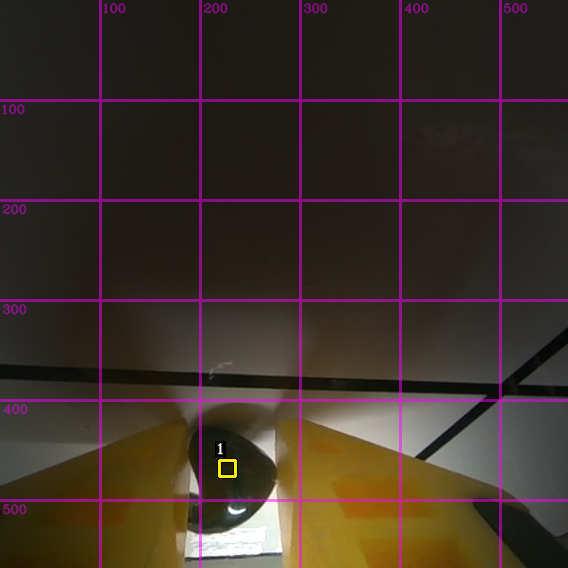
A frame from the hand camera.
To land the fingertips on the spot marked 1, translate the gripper 0.1 centimeters left, 0.0 centimeters down and 0.4 centimeters back.
